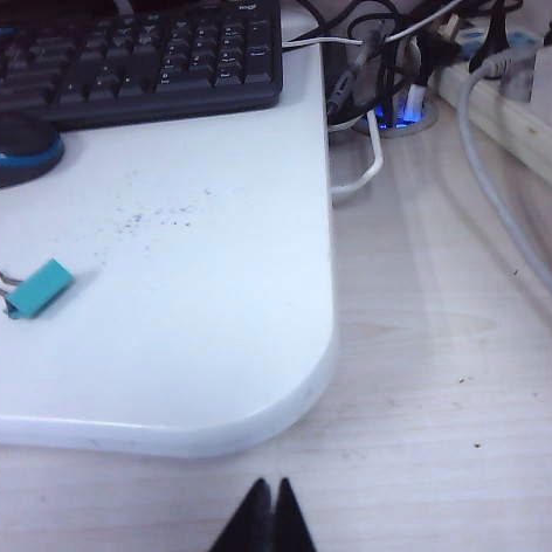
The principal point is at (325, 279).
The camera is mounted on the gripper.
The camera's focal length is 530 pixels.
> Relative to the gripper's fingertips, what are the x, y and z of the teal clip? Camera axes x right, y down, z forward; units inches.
(-4.3, -1.3, 4.9)
